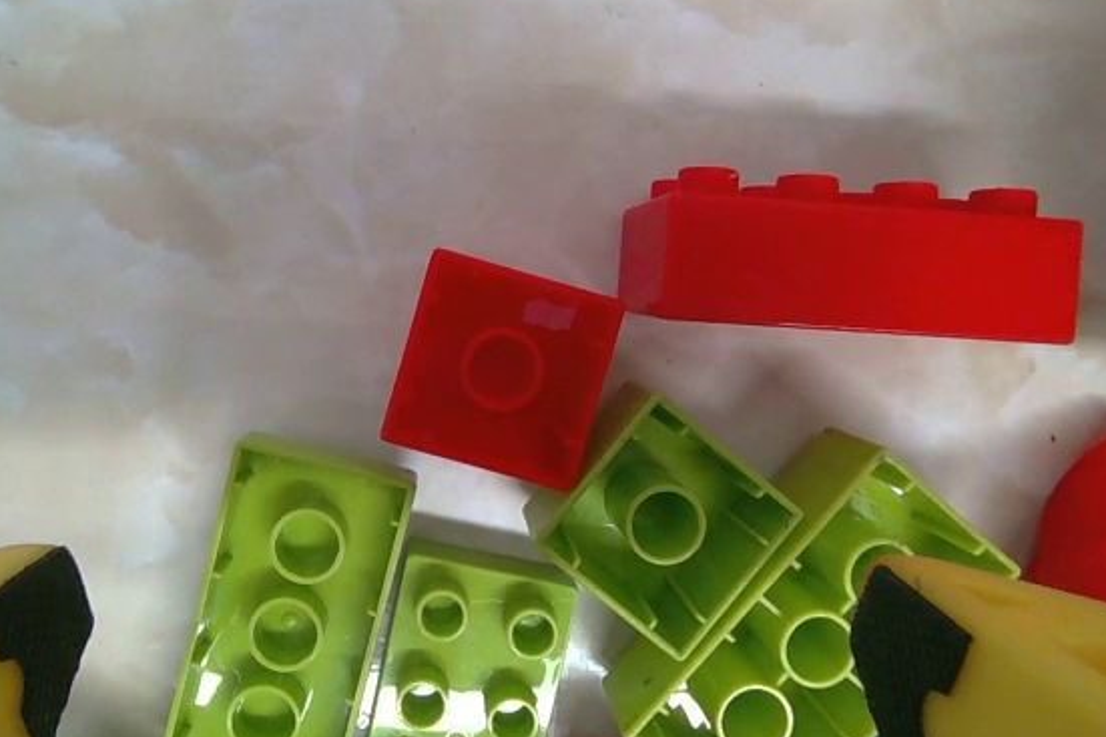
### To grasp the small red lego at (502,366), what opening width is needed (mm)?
32 millimetres

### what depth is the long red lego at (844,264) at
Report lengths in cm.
11.7 centimetres

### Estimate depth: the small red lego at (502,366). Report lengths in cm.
12.7 centimetres

